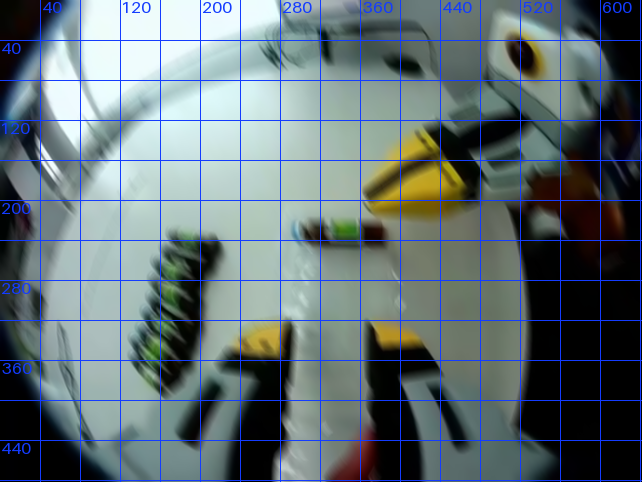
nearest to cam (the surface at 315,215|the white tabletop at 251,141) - the surface at 315,215
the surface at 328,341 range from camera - 0.134 m
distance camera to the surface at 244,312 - 0.149 m
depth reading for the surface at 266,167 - 0.237 m
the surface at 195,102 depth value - 0.461 m
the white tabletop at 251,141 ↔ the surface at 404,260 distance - 0.266 m
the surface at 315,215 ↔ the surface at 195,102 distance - 0.628 m
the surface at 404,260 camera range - 0.158 m
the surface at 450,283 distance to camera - 0.143 m
